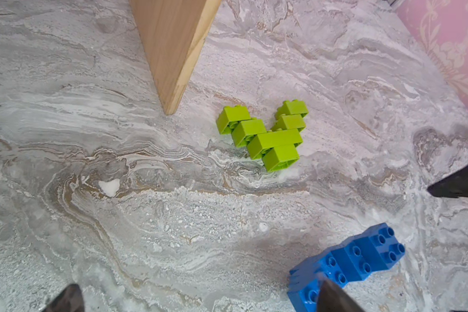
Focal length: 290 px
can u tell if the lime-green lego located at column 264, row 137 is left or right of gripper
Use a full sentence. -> With the gripper as reference, the lime-green lego located at column 264, row 137 sits to the right.
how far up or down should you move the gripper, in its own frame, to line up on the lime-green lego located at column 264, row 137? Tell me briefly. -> Shift 7.5 centimetres down.
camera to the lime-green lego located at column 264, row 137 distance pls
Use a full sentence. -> The z-distance from the camera to the lime-green lego located at column 264, row 137 is 35.2 centimetres.
